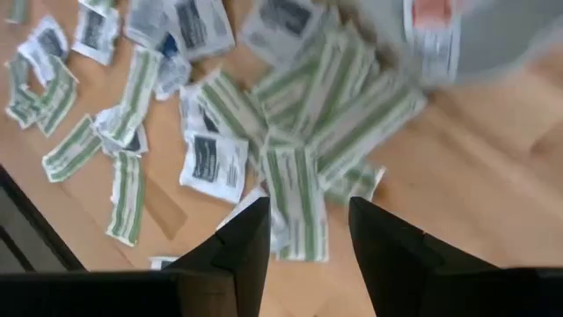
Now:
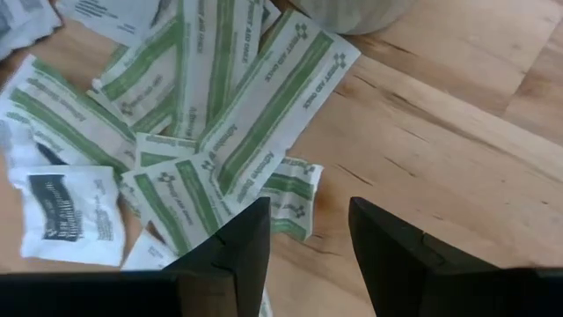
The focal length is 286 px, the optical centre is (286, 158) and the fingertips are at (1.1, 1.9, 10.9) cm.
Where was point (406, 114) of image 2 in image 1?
[450, 148]
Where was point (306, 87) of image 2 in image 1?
[386, 117]
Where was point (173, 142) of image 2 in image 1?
[292, 134]
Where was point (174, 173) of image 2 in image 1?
[291, 154]
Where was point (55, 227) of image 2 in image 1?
[200, 170]
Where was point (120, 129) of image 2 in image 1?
[259, 119]
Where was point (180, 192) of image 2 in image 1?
[292, 167]
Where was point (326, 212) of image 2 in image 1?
[383, 200]
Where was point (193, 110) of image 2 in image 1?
[308, 116]
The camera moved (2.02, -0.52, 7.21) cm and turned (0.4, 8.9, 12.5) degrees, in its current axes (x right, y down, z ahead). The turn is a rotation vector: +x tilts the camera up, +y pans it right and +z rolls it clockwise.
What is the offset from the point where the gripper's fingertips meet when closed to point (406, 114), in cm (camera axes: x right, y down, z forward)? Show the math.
Same point in image 1: (450, 148)
Lens distortion: small
Without the rotation = (450, 148) rotated by (-0.4, -8.9, -12.5) degrees = (390, 122)
Disparity in x = 390 - 406 = -16 px
Pixels from centre = 390 - 286 = 104 px
Depth = (focal length * move right - pixels from centre * move ahead) / disparity = (286 * 2.02 - 104 * 7.21) / (-16) = (577.72 - 749.84) / (-16) = -172.12 / (-16) = 10.8 cm
Right of the camera = (x - centre x) * depth / focal length = (406 - 286) * 10.8 / 286 = 4.5 cm
Down from the camera = (y - centre y) * depth / focal length = (114 - 158) * 10.8 / 286 = -1.7 cm
From the fingertips = (right, down, depth) - fingertips = (4.5, -1.7, 10.8) - (1.1, 1.9, 10.9) = (3.4, -3.6, -0.1) cm
Between the fingers? no
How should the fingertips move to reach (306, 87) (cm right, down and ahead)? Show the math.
Same point in image 1: (386, 117)
Lens distortion: small
Without the rotation = (386, 117) rotated by (-0.4, -8.9, -12.5) degrees = (328, 105)
Disparity in x = 328 - 306 = 22 px
Pixels from centre = 328 - 286 = 42 px
Depth = (focal length * move right - pixels from centre * move ahead) / disparity = (286 * 2.02 - 42 * 7.21) / 22 = (577.72 - 302.82) / 22 = 274.9 / 22 = 12.5 cm
Right of the camera = (x - centre x) * depth / focal length = (306 - 286) * 12.5 / 286 = 0.9 cm
Down from the camera = (y - centre y) * depth / focal length = (87 - 158) * 12.5 / 286 = -3.1 cm
From the fingertips = (right, down, depth) - fingertips = (0.9, -3.1, 12.5) - (1.1, 1.9, 10.9) = (-0.2, -5.0, 1.6) cm
Between the fingers? no
